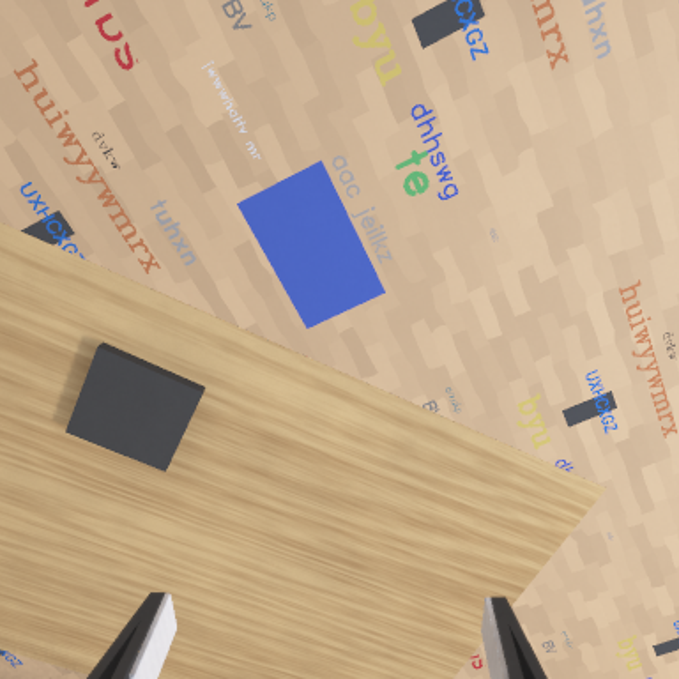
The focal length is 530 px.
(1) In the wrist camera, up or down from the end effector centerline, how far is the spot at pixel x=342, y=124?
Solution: Approximately 3.6 inches up.
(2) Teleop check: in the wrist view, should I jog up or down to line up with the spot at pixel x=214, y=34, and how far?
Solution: About 5.1 inches up.
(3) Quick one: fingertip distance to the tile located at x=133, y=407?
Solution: Something like 8.9 inches.
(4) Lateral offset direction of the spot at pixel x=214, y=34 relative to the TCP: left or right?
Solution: Left, no doubt.
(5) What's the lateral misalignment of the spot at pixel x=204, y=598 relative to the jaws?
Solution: It comes to 4.2 inches to the left.
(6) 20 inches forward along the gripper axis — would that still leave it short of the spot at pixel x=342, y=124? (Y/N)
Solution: N.
